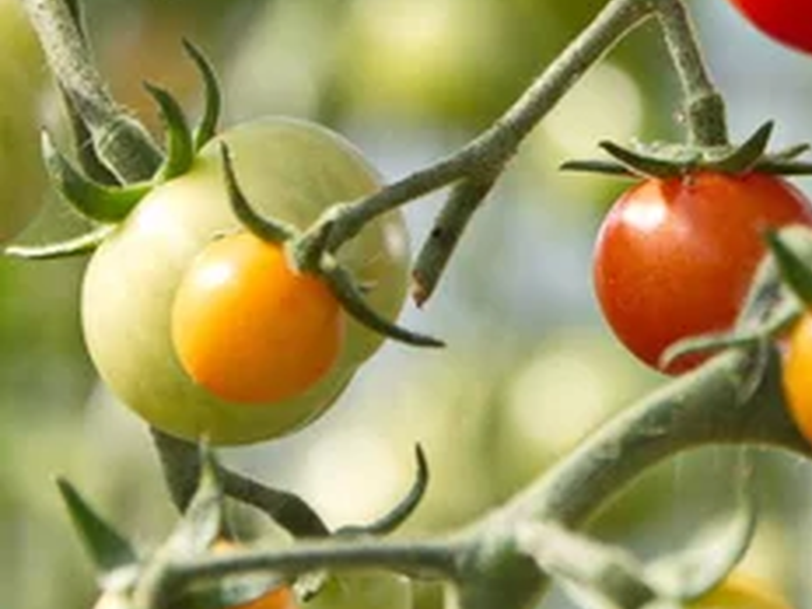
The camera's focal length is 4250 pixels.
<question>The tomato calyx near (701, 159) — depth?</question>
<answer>45.8 cm</answer>
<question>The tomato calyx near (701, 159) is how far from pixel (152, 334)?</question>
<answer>6.1 cm</answer>
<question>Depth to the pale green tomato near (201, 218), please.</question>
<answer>44.9 cm</answer>
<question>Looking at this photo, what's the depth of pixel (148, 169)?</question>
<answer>46.4 cm</answer>
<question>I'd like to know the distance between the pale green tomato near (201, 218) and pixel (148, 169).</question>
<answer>1.7 cm</answer>
